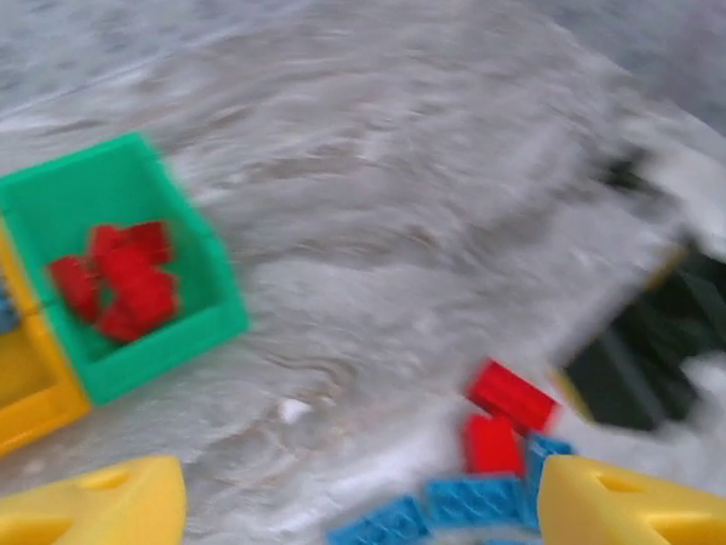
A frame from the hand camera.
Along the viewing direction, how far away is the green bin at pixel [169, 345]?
39.0 centimetres
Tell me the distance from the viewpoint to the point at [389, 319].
46.8 centimetres
